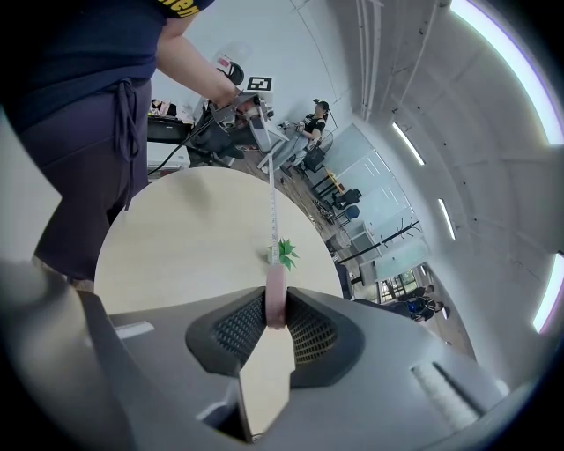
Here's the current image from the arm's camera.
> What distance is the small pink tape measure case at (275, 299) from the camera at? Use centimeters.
About 9.3 cm
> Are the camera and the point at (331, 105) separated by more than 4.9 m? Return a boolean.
False
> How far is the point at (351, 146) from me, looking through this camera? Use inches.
About 144.6 in
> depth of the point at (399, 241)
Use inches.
About 144.6 in
